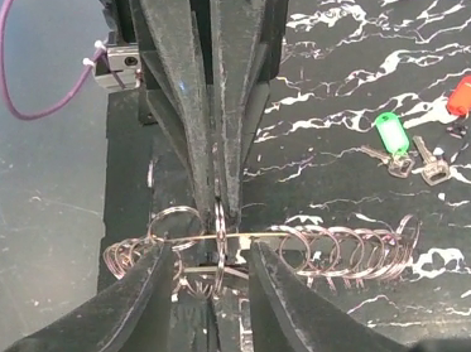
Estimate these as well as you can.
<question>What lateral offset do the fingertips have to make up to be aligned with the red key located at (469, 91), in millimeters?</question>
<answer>252 mm to the right.</answer>
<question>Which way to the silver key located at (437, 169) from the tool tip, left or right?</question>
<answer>Right.</answer>
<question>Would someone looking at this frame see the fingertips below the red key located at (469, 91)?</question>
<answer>Yes.</answer>
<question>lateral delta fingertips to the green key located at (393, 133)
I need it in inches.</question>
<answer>7.0 in to the right.</answer>
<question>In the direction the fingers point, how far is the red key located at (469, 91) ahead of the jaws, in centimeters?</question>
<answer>30.7 cm.</answer>
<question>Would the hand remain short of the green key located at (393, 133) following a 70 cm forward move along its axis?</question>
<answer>No.</answer>
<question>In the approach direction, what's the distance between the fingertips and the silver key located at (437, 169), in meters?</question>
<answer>0.235 m.</answer>
